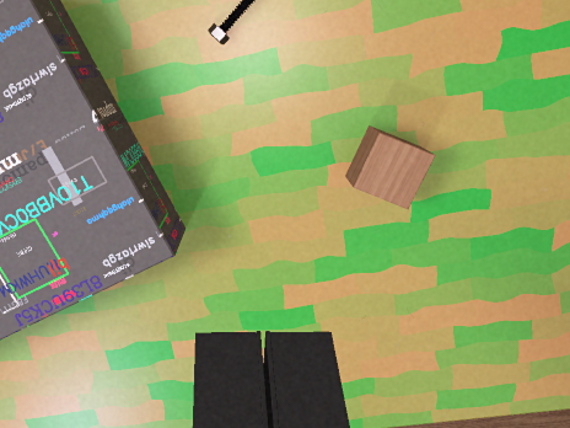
**Is the spot at (198, 140) on the gripper's right or left side?**
left

**Is the cube at pixel (388, 167) left or right of the robot hand?**
right

**How distant is the bolt from the gripper fingertips? Use inches.**
7.7

**is the spot at (371, 269) on the gripper's right side
Write 1 for yes and 0 for no.**
1

